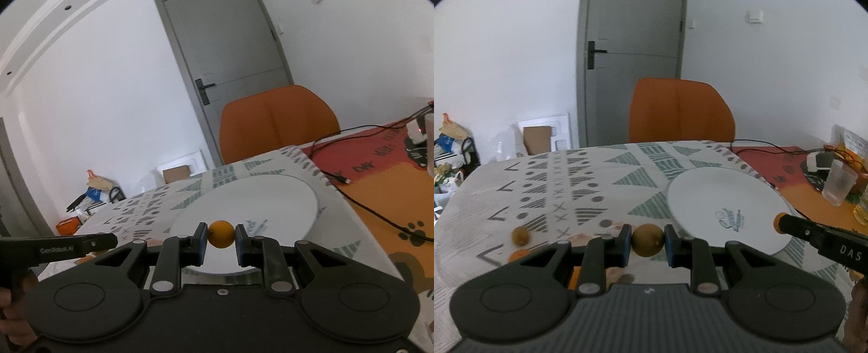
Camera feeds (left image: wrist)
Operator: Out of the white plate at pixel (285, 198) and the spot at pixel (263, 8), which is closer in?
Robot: the white plate at pixel (285, 198)
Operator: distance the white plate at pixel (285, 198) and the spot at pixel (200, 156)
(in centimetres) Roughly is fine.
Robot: 155 centimetres
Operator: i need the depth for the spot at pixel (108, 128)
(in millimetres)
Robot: 1692 millimetres
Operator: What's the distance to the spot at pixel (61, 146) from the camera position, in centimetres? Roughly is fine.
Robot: 173 centimetres
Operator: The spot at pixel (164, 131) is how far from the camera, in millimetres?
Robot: 1724 millimetres
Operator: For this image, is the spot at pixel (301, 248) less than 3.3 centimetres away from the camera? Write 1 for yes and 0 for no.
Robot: 0
